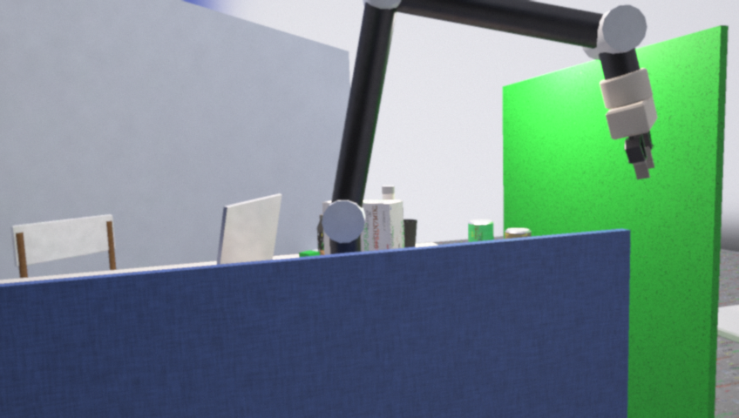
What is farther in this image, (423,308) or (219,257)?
(219,257)

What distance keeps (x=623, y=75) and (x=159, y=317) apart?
811 millimetres

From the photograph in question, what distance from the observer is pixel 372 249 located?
101.7 cm

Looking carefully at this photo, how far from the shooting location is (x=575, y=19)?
2.661 feet

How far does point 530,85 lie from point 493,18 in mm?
836

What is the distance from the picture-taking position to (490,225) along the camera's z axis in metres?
1.277

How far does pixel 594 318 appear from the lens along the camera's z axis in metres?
0.874

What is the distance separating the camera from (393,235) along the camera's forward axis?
3.296ft

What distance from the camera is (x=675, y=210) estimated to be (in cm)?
110.4

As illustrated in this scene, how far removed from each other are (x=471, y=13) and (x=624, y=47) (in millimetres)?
251

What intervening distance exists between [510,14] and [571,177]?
74.5cm

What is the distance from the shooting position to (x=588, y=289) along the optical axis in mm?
865

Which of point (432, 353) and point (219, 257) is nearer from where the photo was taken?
point (432, 353)

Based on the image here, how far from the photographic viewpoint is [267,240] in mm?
1258

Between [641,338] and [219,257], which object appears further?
[641,338]

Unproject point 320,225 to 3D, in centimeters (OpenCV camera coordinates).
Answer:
(-15.2, 5.0, 153.5)

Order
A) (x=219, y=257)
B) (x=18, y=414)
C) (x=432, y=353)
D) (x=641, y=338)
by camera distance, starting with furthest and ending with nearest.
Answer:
(x=641, y=338) > (x=219, y=257) > (x=432, y=353) > (x=18, y=414)

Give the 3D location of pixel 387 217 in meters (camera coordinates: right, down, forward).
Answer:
(0.036, 0.017, 0.992)

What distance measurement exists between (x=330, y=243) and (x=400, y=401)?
0.285m

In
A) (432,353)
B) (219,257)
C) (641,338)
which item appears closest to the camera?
(432,353)

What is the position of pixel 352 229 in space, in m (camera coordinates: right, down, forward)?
(-0.029, 0.035, 0.843)

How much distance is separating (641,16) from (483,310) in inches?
21.18

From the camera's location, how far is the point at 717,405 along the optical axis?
2061 millimetres
